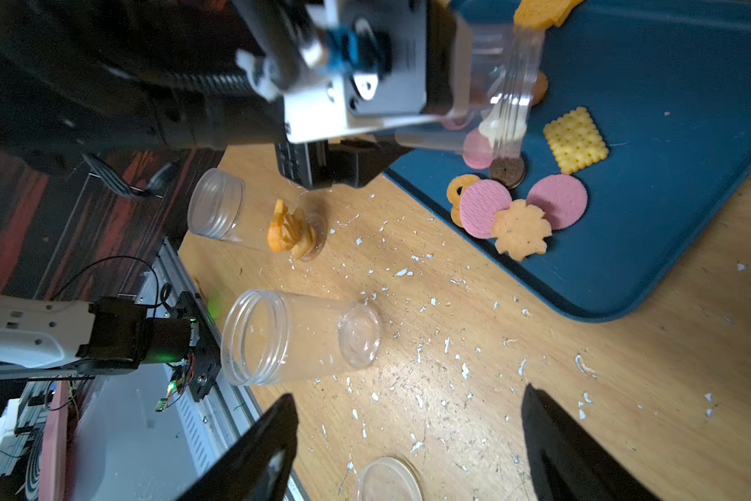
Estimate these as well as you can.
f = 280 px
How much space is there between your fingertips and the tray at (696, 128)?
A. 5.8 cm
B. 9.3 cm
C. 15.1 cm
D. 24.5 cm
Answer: D.
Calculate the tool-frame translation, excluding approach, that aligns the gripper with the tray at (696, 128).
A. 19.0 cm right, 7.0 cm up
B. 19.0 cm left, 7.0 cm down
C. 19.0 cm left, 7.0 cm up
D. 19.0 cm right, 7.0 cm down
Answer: A.
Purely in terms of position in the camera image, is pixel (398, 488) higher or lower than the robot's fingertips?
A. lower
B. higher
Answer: A.
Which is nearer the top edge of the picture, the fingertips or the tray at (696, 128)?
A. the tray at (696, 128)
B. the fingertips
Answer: A.
